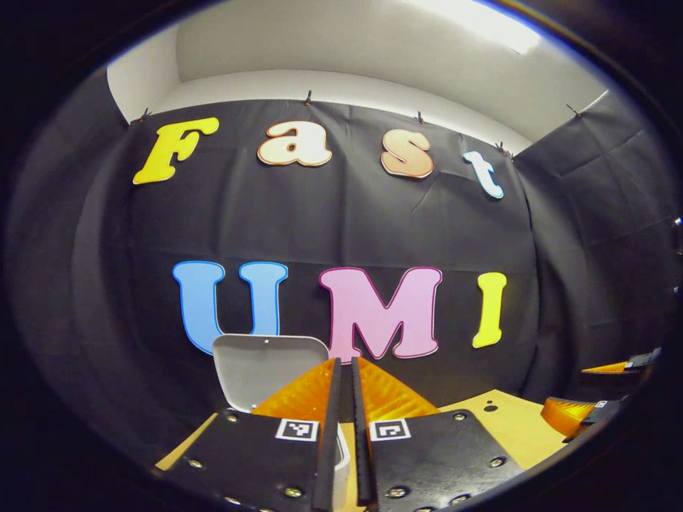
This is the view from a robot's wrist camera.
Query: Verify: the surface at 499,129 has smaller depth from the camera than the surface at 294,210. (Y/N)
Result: N
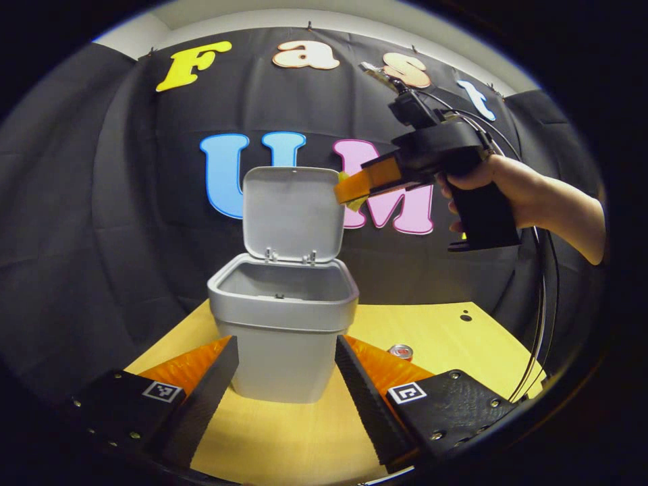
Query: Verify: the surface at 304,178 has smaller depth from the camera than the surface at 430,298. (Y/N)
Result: Y
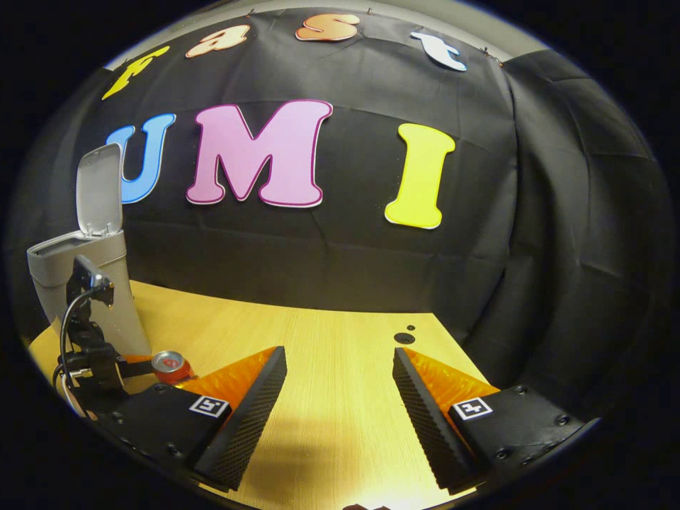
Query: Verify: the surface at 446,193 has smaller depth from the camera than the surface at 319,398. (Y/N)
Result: N
